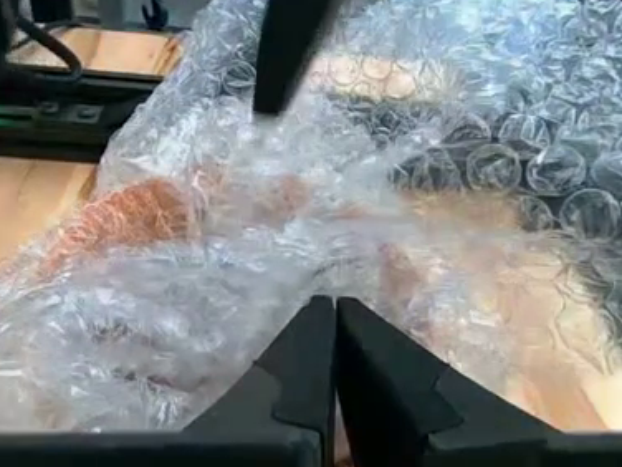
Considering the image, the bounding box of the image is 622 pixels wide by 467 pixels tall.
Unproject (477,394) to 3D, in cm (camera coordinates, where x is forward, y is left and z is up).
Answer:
(6.7, -2.0, -2.0)

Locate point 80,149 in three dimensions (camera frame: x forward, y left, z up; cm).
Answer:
(27.5, 12.2, 4.4)

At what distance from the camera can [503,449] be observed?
0.04 m

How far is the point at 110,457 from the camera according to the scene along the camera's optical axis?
0.110 feet

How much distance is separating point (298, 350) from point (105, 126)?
9.41 inches

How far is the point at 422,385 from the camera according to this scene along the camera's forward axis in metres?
0.07

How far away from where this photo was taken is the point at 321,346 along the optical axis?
0.266ft

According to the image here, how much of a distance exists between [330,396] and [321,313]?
2.7cm

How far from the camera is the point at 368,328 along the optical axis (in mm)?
89

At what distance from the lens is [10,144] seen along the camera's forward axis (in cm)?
27.3

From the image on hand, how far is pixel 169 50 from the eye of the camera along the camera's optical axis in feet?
1.23

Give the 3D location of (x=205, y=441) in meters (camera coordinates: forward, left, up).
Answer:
(0.034, 0.007, -0.013)

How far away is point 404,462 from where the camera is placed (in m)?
0.06

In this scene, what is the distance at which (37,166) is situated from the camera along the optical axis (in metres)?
0.27
